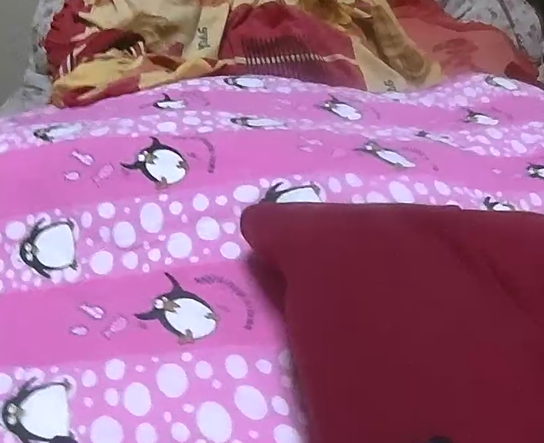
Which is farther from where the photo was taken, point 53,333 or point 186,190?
point 186,190

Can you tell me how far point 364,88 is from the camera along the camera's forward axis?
750mm

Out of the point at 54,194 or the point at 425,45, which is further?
the point at 425,45

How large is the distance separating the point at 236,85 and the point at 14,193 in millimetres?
284

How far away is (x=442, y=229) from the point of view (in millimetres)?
225

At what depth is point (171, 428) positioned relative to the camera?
0.194 metres

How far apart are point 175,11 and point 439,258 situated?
0.635 metres

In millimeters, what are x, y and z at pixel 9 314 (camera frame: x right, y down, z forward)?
(-191, 58, 258)

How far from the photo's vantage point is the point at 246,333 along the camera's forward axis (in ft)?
0.797

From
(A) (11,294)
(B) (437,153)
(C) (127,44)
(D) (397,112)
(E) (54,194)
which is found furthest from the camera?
(C) (127,44)

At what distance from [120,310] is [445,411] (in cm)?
20.9

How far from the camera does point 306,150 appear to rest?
333mm

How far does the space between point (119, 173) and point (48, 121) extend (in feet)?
0.498

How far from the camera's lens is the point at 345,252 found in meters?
0.212

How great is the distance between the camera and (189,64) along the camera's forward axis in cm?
49.8

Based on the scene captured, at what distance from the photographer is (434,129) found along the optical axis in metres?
0.452

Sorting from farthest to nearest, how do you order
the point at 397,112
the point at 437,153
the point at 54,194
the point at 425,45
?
the point at 425,45, the point at 397,112, the point at 437,153, the point at 54,194

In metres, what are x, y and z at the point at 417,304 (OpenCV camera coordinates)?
(0.067, 0.035, 0.181)

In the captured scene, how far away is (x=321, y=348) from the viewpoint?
17.1 centimetres

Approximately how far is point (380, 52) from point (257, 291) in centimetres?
73.2

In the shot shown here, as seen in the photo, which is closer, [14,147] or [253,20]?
[14,147]

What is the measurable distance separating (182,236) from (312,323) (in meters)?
0.148

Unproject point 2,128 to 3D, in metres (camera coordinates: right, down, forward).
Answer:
(-0.281, -0.116, 0.379)
